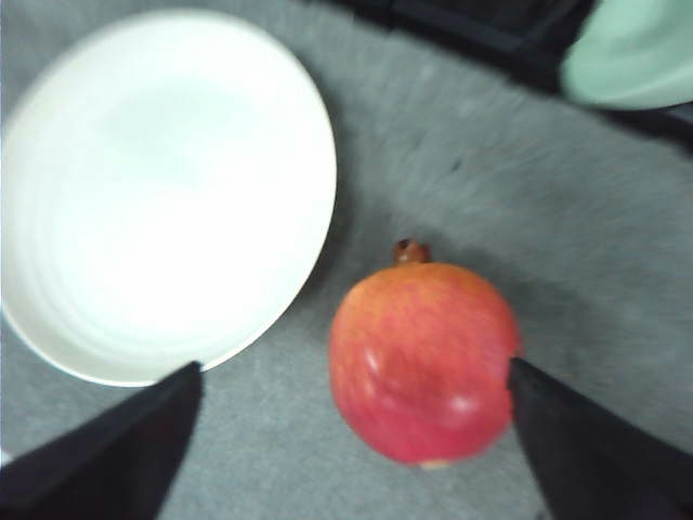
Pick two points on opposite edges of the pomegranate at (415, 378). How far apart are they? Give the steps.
True size ≈ 7.5 cm
Edge pixels: (376, 449), (474, 274)
Apparent size = √((474 − 376)² + (449 − 274)²) = 201 px
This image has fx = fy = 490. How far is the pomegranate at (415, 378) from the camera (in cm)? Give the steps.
Distance from the camera = focal length × true size ÷ apparent size = 490 × 7.5 ÷ 201 = 18.3 cm
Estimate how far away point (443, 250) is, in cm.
24.5
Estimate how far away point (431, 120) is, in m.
0.259
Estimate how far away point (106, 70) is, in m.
0.290
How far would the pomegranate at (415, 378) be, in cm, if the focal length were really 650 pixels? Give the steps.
Distance from the camera = focal length × true size ÷ apparent size = 650 × 7.5 ÷ 201 = 24.3 cm
